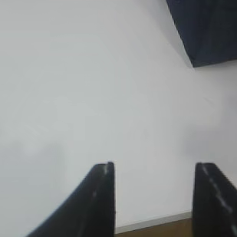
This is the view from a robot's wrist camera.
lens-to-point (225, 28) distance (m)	0.351
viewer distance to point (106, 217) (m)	0.103
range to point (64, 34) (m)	0.453
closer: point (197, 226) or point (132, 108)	point (197, 226)
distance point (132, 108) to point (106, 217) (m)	0.296
